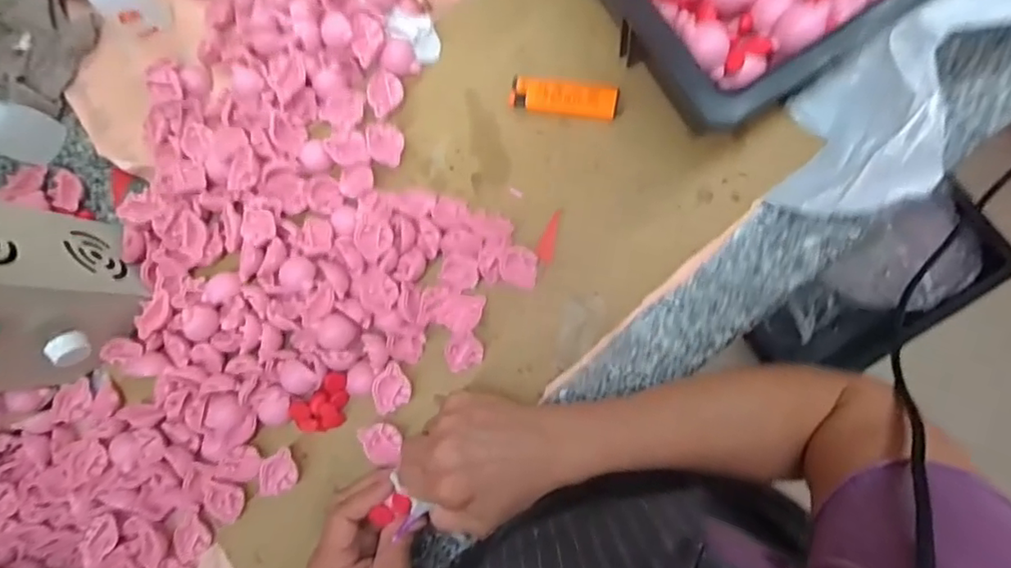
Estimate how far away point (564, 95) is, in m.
0.432
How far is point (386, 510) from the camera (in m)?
0.401
